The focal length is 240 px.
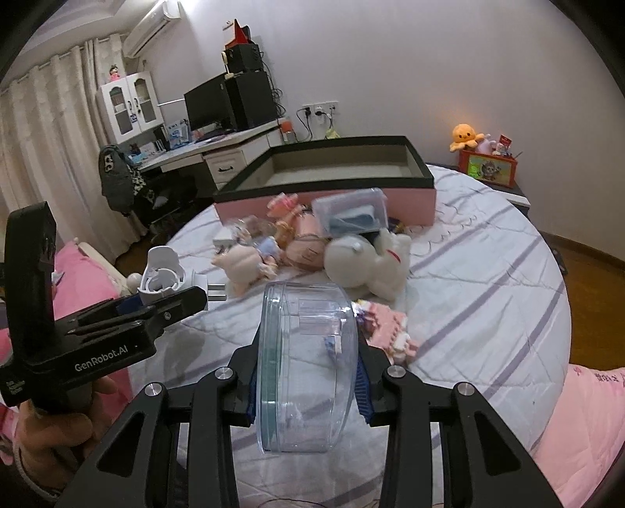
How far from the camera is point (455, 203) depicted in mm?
278

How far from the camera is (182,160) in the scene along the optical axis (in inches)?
52.70

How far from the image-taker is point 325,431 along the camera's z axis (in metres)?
0.08

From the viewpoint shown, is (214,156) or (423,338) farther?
(214,156)

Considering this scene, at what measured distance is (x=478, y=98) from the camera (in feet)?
2.68

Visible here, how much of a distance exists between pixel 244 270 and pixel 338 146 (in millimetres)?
341

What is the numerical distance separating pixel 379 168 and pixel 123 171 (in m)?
1.84

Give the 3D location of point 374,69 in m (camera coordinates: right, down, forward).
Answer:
(0.376, -1.131, 0.990)

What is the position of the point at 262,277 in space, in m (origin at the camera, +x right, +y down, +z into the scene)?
(-0.046, 0.009, 0.239)

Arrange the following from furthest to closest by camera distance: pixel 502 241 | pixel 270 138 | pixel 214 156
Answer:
pixel 270 138, pixel 214 156, pixel 502 241

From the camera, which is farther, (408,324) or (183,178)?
(183,178)

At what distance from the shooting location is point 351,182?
0.25 m

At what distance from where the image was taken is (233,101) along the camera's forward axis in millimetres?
1127

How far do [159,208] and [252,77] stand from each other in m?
1.20

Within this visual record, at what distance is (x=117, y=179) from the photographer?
4.157 ft

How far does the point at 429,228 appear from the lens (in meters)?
0.25

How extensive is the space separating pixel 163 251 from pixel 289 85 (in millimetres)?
1602

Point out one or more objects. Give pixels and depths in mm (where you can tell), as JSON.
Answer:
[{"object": "box", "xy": [352, 156], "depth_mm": 437}, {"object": "bed", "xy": [488, 266], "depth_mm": 190}, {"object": "clear case", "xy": [309, 364]}]
